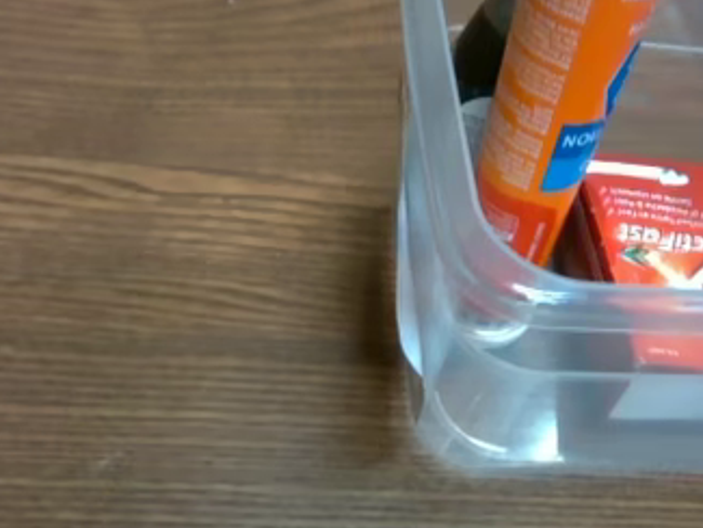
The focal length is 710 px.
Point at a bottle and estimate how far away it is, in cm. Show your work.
Pixel: (565, 85)
Opposite edges: (498, 78), (604, 122)
Size in pixels = √((604 - 498)² + (122 - 78)²) = 115 px
Physical size ≈ 2.7 cm
Depth = focal length · physical size / size in pixels = 710 · 2.7 / 115 = 16.7 cm
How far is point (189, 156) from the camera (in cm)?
25.4
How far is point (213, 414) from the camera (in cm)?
20.4
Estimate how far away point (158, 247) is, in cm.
23.1
